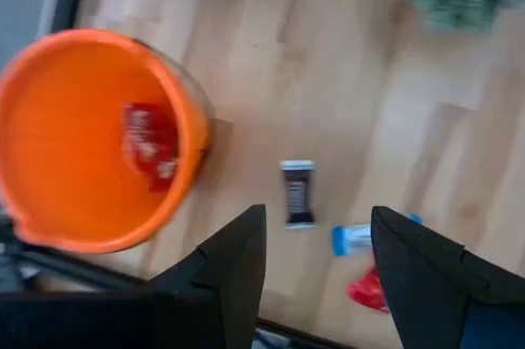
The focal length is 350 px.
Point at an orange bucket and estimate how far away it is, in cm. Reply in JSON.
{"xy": [85, 208], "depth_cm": 30.1}
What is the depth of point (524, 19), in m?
0.340
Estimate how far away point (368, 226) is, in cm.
35.5
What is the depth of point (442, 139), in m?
0.355
